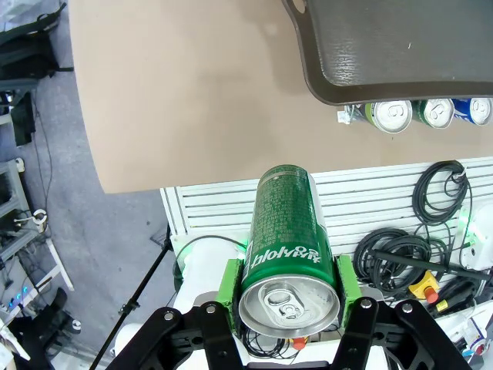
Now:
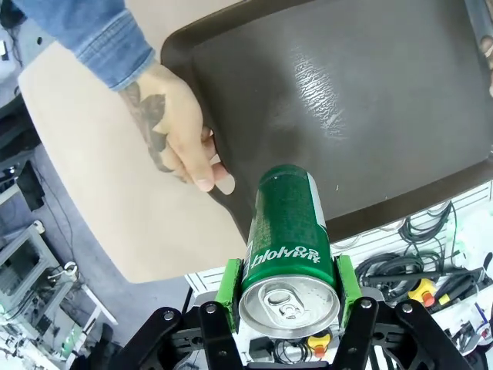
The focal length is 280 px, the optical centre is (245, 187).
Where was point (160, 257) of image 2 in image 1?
[151, 156]
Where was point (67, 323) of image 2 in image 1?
[22, 278]
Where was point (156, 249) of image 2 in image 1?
[150, 144]
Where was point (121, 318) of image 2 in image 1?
[78, 285]
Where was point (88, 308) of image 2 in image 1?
[47, 267]
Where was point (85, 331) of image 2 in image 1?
[37, 288]
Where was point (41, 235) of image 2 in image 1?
[19, 174]
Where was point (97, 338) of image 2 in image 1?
[48, 301]
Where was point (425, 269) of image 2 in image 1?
[431, 260]
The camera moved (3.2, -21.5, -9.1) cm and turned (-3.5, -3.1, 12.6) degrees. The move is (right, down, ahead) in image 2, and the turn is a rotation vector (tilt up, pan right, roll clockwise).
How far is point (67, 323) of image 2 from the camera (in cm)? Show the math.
Same point in image 1: (22, 278)
Lens distortion: too large to triangulate
Depth: about 229.5 cm
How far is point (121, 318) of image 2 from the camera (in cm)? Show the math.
Same point in image 1: (78, 285)
Lens distortion: too large to triangulate
Depth: about 219.1 cm
